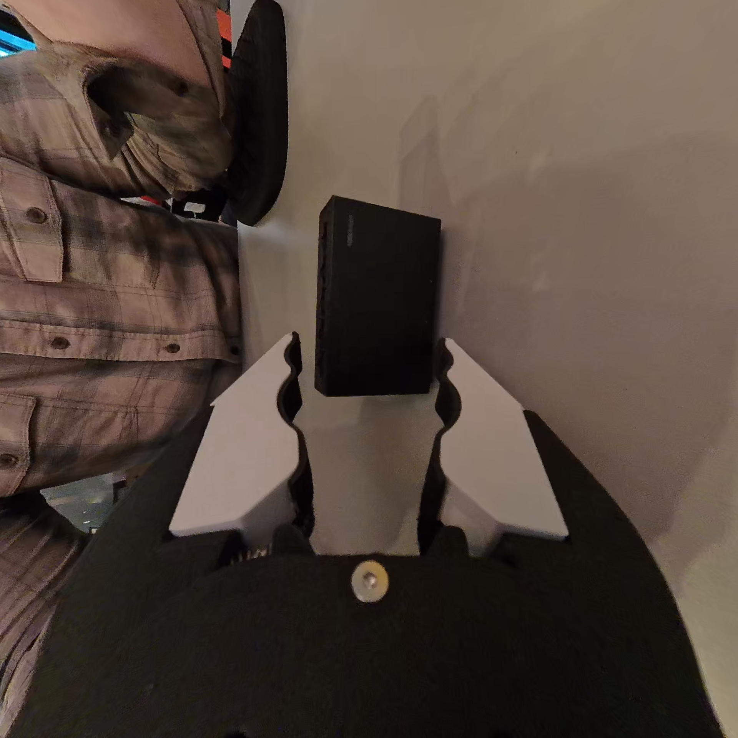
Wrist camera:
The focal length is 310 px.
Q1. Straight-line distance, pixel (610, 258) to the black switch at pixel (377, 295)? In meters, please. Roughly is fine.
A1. About 0.08 m apart.

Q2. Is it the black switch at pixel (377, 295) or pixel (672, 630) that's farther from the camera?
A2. The black switch at pixel (377, 295) is the farther one.

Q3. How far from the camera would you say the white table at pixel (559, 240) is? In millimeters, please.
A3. About 112 mm.

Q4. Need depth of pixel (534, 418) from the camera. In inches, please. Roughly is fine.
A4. It's 3 in away.

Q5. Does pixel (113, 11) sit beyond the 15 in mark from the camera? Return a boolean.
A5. false

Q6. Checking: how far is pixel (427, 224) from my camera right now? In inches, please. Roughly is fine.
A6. That's 5 in.

